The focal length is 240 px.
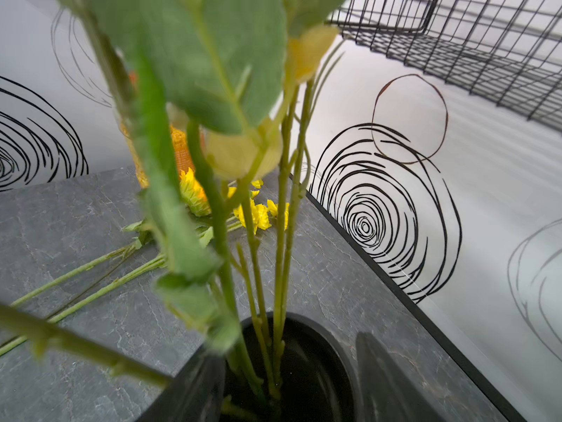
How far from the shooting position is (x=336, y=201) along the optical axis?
500 millimetres

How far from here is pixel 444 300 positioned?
13.90 inches

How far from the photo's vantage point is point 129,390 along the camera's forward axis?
267 mm

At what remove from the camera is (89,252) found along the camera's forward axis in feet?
1.24

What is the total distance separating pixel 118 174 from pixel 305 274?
0.43 meters

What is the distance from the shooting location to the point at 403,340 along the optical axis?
0.33 m

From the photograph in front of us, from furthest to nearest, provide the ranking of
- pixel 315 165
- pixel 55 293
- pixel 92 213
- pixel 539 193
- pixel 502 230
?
pixel 315 165
pixel 92 213
pixel 55 293
pixel 502 230
pixel 539 193

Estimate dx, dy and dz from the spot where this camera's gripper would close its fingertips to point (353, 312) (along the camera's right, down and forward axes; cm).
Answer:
(10.5, 9.2, 25.6)

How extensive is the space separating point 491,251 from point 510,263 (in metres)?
0.02

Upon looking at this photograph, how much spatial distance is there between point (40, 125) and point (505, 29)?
721 mm

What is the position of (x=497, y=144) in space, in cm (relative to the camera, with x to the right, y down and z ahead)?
(24.5, -7.0, 25.6)

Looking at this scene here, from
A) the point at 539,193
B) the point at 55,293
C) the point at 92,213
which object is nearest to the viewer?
the point at 539,193

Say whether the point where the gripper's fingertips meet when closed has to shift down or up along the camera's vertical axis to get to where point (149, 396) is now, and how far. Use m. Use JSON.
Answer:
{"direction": "down", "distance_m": 0.139}

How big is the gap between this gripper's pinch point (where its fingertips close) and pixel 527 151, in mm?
311

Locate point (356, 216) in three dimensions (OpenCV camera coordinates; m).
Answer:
(0.151, 0.010, 0.464)

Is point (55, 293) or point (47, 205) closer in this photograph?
point (55, 293)

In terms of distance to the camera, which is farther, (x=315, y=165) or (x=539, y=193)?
(x=315, y=165)

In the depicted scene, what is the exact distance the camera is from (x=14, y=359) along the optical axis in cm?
27.7

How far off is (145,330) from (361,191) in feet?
1.29

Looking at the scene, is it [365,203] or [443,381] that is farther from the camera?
[365,203]

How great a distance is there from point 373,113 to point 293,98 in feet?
1.15

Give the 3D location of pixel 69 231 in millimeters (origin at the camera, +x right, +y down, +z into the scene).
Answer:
(-345, 31, 398)

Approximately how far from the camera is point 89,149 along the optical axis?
0.53 metres

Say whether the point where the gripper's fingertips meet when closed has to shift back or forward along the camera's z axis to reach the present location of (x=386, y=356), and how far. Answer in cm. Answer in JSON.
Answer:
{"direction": "back", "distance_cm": 1.9}

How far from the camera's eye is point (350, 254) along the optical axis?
425 mm

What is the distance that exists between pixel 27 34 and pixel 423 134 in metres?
0.64

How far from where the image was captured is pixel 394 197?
38.6 cm
